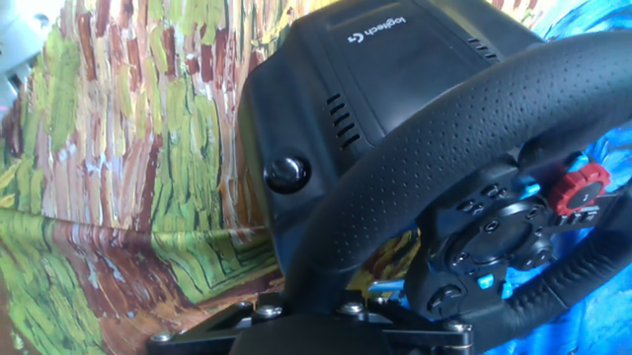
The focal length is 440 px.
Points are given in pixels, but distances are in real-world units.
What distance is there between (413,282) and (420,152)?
5.50 inches

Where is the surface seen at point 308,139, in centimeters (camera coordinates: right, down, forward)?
(-0.7, -2.3, 31.0)

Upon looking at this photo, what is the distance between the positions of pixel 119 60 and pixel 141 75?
2.2 centimetres

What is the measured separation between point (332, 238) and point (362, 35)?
19.1 cm

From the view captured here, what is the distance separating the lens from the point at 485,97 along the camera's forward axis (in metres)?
0.175

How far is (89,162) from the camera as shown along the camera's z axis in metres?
0.404

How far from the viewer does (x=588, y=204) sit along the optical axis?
0.272m

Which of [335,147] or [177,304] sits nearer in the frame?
[335,147]

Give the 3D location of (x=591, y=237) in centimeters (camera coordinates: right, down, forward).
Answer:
(20.2, 4.8, 33.2)

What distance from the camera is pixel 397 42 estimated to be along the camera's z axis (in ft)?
1.051

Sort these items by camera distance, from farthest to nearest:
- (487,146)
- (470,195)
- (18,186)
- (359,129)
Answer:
(18,186), (359,129), (470,195), (487,146)

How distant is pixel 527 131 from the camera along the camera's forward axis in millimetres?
176

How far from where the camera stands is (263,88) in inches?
13.81

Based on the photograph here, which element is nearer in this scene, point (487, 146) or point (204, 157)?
point (487, 146)

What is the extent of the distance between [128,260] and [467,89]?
324mm

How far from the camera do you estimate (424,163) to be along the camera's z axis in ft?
0.584

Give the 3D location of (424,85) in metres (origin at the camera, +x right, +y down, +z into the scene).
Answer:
(0.070, -0.058, 0.295)

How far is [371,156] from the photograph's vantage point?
19.1 centimetres

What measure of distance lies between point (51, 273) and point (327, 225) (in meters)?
0.319

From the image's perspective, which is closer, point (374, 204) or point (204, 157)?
point (374, 204)

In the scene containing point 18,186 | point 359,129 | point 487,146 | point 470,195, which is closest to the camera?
point 487,146

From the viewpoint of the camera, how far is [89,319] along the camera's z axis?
40.3 cm

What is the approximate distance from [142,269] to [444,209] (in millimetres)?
282
